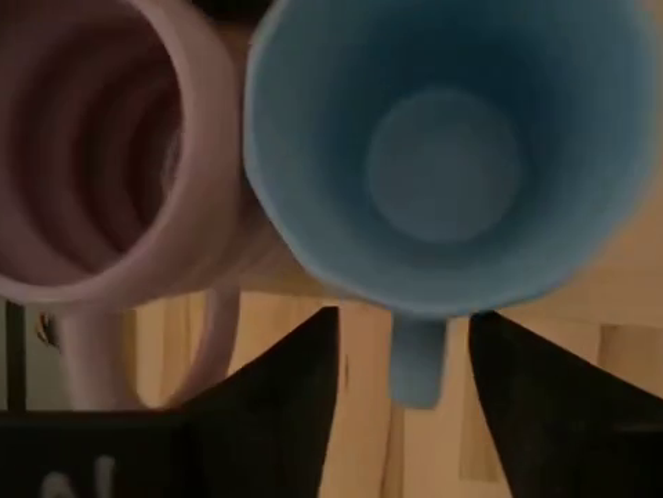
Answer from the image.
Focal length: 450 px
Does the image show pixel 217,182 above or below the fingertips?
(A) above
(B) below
A
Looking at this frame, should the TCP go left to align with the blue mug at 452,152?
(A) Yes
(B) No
B
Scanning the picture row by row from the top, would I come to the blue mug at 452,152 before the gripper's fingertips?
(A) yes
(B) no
A
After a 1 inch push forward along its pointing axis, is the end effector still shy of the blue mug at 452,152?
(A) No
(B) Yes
B
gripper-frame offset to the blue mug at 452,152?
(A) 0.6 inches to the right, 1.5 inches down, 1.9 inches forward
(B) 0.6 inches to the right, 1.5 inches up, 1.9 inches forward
B
